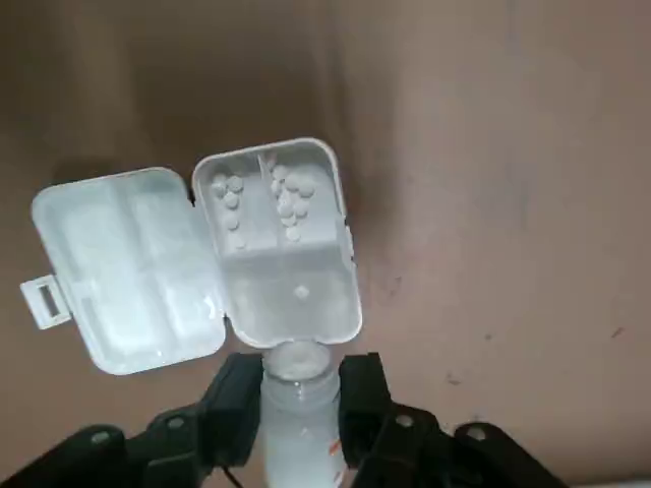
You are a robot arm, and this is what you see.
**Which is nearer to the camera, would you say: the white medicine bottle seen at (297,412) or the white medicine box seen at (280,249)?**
The white medicine bottle.

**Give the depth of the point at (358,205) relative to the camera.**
Approx. 0.216 meters.

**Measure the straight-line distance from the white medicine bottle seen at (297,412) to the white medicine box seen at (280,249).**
Approx. 0.099 meters.

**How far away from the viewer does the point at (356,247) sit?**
Approx. 0.224 meters.

